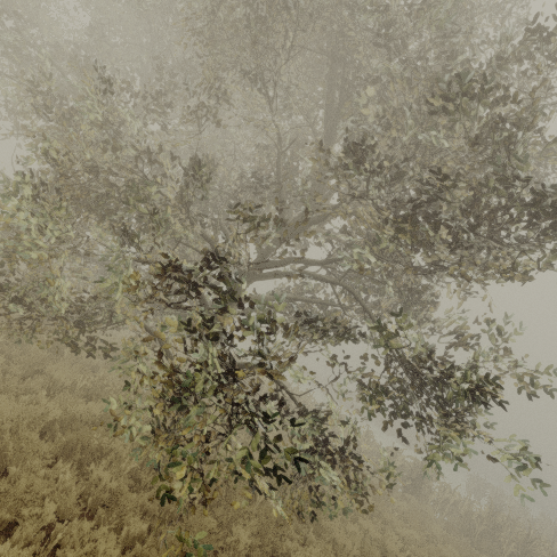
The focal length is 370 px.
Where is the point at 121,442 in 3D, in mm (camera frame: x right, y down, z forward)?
(-2802, 2903, 6418)

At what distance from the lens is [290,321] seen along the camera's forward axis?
10.7 meters

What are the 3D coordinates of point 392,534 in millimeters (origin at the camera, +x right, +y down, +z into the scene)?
(3048, 6940, 10163)

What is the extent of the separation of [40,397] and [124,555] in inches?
152

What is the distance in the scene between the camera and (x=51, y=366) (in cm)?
818

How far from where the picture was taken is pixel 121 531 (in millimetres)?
5167

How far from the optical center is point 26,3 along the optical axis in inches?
408

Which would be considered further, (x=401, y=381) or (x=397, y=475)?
(x=397, y=475)

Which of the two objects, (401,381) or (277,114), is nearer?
(401,381)

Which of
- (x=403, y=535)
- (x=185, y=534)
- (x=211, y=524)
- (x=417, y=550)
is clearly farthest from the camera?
(x=403, y=535)

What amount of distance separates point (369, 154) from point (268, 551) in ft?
23.2

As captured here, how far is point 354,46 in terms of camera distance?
6.82 metres

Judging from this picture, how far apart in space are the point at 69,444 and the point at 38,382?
2.29m

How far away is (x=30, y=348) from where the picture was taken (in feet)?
29.4

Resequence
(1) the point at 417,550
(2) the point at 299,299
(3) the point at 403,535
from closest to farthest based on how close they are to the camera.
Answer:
(2) the point at 299,299 → (1) the point at 417,550 → (3) the point at 403,535

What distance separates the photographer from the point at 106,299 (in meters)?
6.60

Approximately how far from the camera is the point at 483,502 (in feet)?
99.5

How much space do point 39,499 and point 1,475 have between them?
2.83 feet

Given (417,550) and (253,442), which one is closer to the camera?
(253,442)

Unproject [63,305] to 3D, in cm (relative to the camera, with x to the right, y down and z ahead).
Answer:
(-350, 43, 579)

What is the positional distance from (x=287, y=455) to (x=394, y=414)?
3.58m

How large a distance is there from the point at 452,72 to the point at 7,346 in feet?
36.1

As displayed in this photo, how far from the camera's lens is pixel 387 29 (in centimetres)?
602
